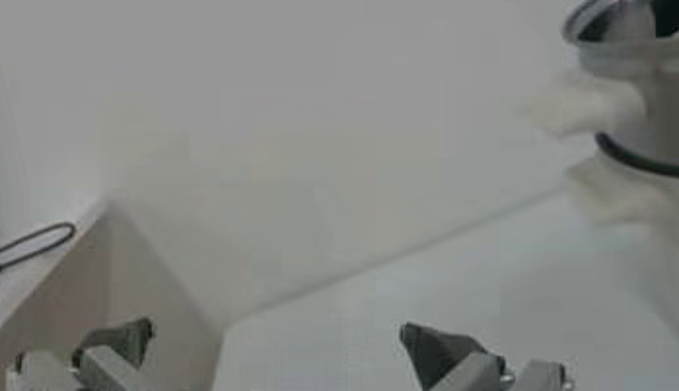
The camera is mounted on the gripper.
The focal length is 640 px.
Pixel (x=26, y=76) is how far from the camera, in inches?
27.1 inches
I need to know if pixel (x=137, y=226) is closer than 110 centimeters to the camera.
yes
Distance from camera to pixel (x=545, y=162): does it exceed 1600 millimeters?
no
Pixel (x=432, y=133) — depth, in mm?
706 millimeters
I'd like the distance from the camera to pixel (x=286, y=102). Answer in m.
0.697 meters
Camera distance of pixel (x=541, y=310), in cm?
55.6 centimeters
